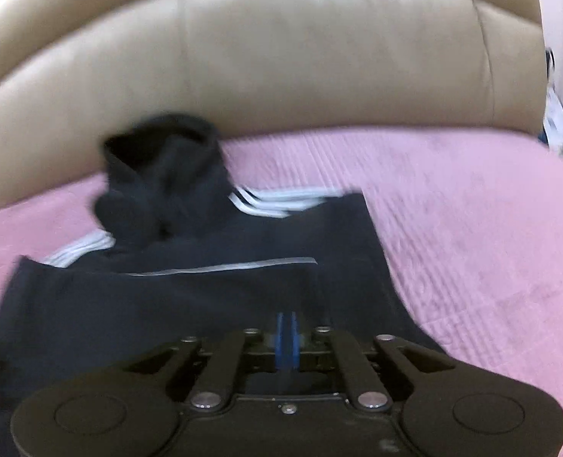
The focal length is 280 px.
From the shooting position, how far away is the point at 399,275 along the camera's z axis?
0.260 meters

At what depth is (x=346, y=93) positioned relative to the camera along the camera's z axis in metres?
0.483

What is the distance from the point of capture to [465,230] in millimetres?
296

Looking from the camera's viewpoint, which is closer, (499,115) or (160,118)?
(160,118)

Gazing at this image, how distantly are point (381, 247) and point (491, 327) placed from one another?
0.469ft

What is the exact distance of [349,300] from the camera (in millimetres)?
243

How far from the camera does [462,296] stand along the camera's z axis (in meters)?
0.230

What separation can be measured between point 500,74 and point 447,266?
59.0 centimetres

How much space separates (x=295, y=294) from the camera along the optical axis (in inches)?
10.09

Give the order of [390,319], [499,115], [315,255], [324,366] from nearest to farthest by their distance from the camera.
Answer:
[324,366], [390,319], [315,255], [499,115]

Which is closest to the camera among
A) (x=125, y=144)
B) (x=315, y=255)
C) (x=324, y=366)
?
(x=324, y=366)

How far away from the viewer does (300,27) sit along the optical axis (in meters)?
0.415

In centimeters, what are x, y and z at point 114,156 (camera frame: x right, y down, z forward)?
(-28.3, -12.6, 41.3)

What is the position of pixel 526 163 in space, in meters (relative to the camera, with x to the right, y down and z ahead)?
(0.508, -0.149, 0.418)

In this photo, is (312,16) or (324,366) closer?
(324,366)

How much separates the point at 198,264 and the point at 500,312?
1.050 feet

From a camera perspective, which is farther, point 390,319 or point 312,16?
point 312,16

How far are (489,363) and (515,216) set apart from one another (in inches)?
9.66

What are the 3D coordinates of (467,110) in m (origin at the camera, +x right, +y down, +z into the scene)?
(0.419, -0.281, 0.506)

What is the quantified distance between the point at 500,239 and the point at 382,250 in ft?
0.557

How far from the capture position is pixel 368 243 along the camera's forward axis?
29.1cm

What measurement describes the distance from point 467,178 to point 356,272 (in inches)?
11.16

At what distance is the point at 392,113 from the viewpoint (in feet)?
1.668
